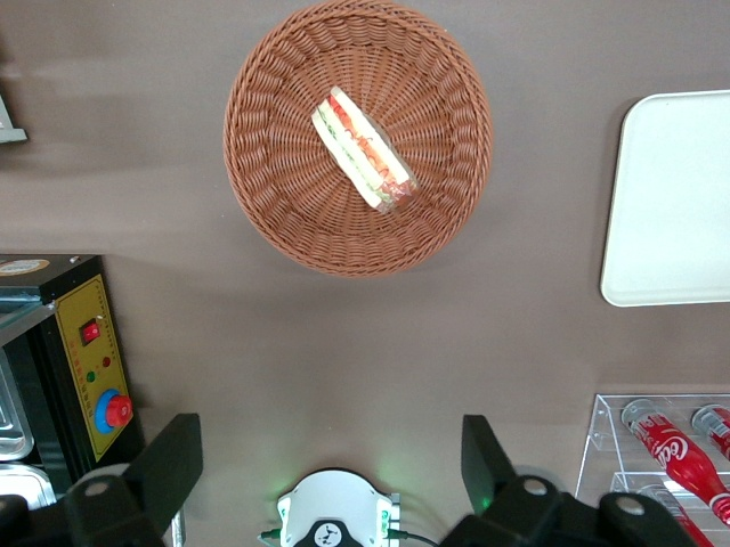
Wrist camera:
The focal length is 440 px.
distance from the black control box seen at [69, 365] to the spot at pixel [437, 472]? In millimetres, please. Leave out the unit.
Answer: 546
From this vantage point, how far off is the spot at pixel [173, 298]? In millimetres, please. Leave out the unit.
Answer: 610
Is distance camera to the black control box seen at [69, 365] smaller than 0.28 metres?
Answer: No.
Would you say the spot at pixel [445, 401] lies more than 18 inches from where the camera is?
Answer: Yes.
